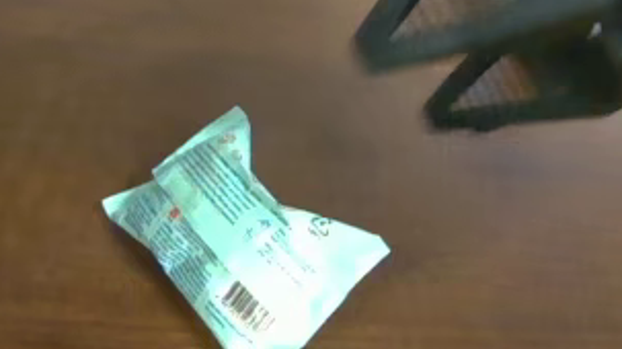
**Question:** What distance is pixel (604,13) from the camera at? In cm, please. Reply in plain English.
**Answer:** Approximately 19.7 cm.

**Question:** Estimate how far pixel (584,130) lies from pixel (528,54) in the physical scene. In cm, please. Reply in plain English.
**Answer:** ~19.7 cm

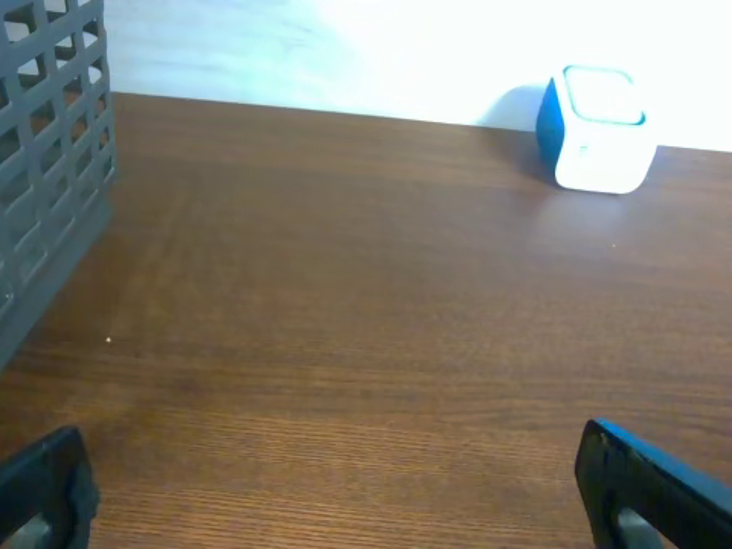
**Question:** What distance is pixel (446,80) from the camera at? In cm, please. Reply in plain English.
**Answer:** Approximately 58.3 cm.

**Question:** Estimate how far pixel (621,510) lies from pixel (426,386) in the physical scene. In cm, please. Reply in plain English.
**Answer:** ~21.7 cm

